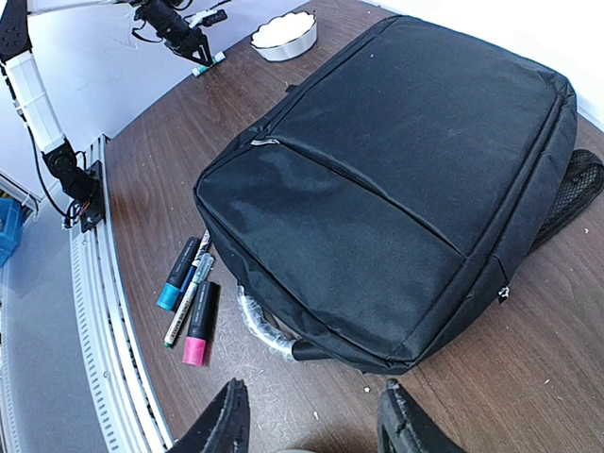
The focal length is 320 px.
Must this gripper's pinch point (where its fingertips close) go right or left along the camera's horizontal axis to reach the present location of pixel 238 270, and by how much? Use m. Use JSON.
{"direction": "left", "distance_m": 0.064}

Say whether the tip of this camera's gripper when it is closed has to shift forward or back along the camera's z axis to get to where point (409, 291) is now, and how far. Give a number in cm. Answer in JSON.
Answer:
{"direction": "forward", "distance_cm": 12.3}

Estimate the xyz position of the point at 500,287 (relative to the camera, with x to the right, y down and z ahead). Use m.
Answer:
(0.154, 0.050, 0.219)

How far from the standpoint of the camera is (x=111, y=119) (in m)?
0.700

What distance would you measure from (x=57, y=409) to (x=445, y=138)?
2.285 ft

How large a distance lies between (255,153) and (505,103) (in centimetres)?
26.8

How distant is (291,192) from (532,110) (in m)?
0.259

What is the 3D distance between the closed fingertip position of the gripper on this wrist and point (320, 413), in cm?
23.4

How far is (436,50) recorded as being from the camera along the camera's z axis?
321 mm

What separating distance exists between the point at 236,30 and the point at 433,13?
0.487m

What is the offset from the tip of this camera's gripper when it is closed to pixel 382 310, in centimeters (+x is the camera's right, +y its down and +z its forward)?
(5.2, 0.6, 12.5)

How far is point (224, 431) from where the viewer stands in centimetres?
6.8

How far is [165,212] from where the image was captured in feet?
1.581

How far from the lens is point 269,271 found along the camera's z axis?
0.268 m

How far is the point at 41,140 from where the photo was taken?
432 millimetres

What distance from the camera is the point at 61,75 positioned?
539 mm

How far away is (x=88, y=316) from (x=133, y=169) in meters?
0.300

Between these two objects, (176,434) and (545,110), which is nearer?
(545,110)

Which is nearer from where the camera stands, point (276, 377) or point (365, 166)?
point (365, 166)

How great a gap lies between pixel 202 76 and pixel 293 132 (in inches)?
18.19

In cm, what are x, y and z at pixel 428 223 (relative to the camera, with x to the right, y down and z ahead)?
(9.1, -0.1, 22.7)

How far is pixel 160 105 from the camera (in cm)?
66.1

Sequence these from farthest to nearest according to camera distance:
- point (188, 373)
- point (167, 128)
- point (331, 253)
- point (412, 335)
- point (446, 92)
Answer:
1. point (167, 128)
2. point (188, 373)
3. point (446, 92)
4. point (331, 253)
5. point (412, 335)

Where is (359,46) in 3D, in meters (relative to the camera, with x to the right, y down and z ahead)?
(0.070, -0.237, 0.379)

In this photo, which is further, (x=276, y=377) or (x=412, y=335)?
(x=276, y=377)

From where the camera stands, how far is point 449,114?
0.268m

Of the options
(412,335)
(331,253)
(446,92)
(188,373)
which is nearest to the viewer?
(412,335)
